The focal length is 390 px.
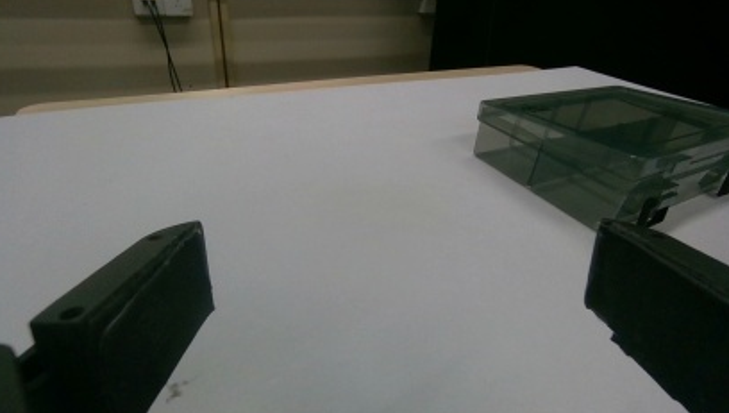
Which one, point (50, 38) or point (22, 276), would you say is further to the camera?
point (50, 38)

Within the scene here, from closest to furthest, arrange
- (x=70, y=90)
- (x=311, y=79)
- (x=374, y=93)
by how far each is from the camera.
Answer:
(x=374, y=93) < (x=70, y=90) < (x=311, y=79)

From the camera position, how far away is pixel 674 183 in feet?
0.832

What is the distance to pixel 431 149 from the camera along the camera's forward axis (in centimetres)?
34.2

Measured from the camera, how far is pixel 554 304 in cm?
19.7

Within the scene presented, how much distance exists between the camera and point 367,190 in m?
0.273

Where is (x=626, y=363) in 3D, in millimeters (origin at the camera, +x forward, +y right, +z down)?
(171, 115, 69)

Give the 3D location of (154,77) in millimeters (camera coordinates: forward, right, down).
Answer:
(1328, -733, -450)

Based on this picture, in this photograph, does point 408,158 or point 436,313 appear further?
point 408,158

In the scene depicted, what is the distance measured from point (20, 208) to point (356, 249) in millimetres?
197

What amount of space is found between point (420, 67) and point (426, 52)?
73mm

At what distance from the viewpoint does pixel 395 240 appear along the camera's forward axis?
0.753 feet

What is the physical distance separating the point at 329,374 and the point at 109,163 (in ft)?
0.745

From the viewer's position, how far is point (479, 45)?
4.751 feet

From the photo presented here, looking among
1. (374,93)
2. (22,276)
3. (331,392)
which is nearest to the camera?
(331,392)

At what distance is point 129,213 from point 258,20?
4.699 ft

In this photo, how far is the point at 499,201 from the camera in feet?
0.918

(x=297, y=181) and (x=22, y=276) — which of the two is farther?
(x=297, y=181)

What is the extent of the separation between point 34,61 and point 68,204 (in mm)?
1275

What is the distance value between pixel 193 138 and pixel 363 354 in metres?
0.241

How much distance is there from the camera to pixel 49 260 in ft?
0.619

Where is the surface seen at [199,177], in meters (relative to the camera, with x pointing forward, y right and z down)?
(0.267, -0.115, -0.020)

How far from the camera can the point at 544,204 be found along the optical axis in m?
0.281
